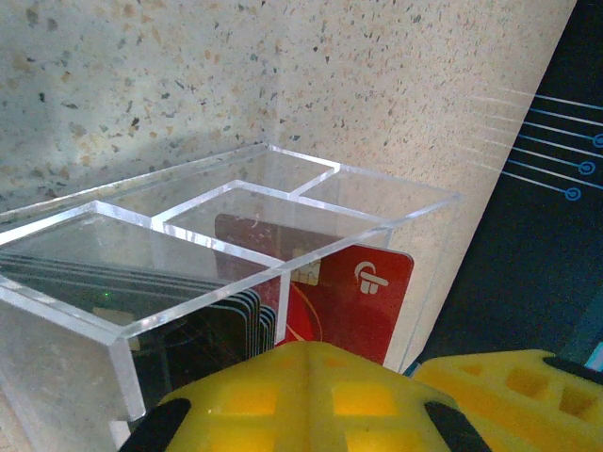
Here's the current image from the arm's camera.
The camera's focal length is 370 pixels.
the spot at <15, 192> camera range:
0.08 m
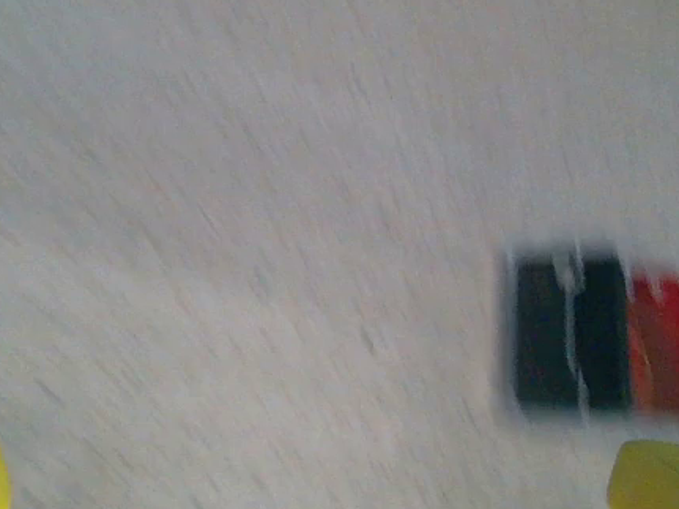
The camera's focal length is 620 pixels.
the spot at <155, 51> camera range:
0.30 m
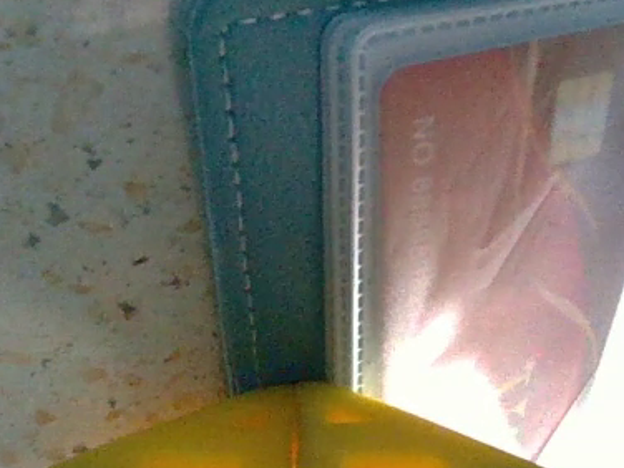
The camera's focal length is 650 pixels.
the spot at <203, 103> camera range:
0.07 m
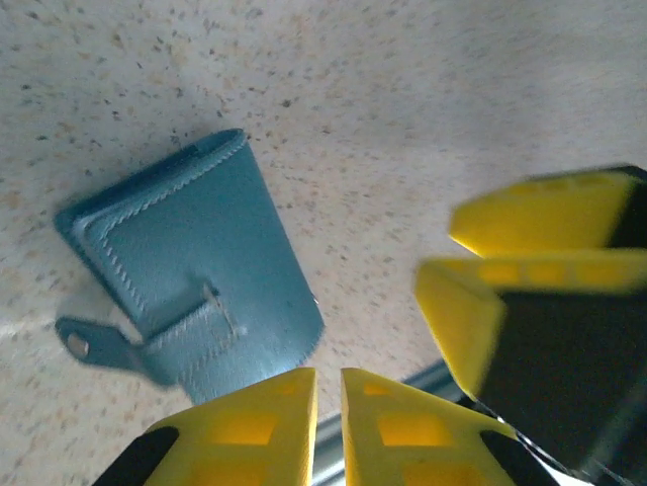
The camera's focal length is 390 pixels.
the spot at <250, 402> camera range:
0.07 m
